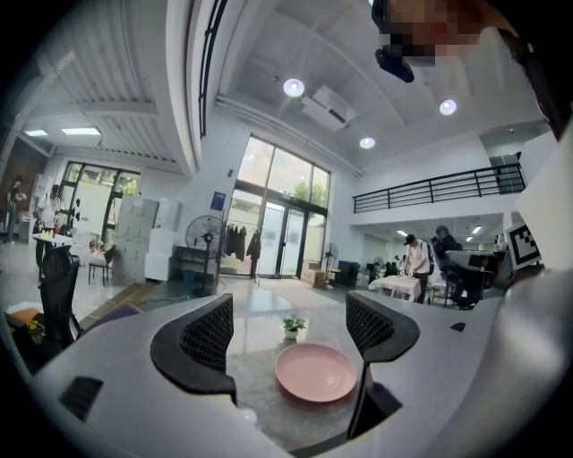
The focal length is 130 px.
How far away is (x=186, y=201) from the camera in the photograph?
268.8cm

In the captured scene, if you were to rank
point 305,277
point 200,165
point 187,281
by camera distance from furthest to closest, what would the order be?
point 305,277 → point 200,165 → point 187,281

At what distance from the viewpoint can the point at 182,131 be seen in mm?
1380

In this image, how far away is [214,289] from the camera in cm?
234.3

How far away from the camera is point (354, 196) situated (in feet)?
18.590

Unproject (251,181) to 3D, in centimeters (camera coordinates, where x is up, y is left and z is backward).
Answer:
(136.0, 114.9, -373.8)

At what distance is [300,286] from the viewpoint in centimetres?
361.2

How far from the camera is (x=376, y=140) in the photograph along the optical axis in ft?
14.506

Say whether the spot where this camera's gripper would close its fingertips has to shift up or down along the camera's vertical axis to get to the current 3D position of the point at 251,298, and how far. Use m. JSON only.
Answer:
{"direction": "down", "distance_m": 1.289}

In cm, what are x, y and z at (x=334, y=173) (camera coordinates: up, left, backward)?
(227.1, -180.6, -524.5)

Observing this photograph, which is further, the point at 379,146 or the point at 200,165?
the point at 379,146

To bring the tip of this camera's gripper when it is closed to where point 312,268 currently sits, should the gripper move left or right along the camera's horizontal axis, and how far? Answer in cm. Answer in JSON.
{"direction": "right", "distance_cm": 70.7}

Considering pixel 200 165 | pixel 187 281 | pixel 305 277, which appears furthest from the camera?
pixel 305 277

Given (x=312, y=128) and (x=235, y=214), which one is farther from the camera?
(x=312, y=128)

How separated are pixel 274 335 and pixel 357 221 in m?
5.600

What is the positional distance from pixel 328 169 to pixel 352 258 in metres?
3.917

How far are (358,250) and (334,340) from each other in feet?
19.884

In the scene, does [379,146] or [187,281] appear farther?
[379,146]

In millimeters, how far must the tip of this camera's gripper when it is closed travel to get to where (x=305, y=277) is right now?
4264

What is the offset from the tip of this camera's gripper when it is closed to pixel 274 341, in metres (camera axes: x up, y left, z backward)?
(-0.405, 0.074, -0.339)

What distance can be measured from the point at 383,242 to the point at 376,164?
4.647m

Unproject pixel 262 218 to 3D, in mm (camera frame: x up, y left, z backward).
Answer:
(266, 813, -3892)

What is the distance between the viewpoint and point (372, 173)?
16.656 ft

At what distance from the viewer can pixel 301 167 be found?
4.739 m

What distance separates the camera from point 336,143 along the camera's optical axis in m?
5.092

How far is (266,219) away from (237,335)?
3.670 m

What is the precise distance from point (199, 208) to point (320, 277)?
3.739 m
